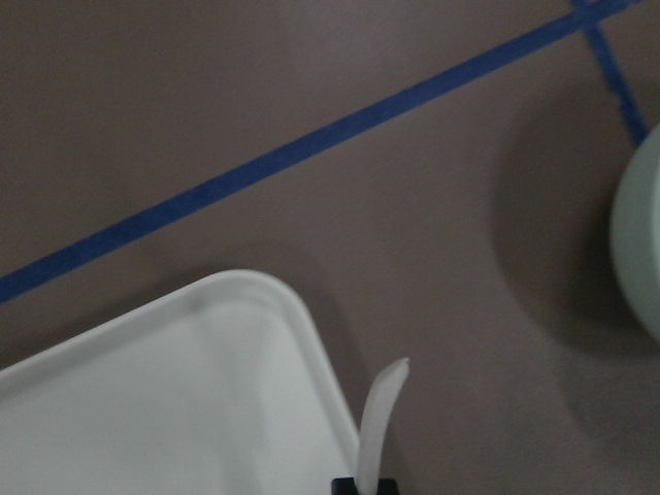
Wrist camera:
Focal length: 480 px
distance camera pixel 240,111
=> 215 millimetres.
Depth estimate for pixel 373,107, please.
=> Around 222 millimetres.
How far is pixel 225,287 from me, looking through this camera?
=> Maybe 204 millimetres.
What's the depth to pixel 448,257?
=> I'd estimate 222 millimetres.
What's the distance to pixel 572,191 from the camera position?
=> It's about 231 millimetres away.
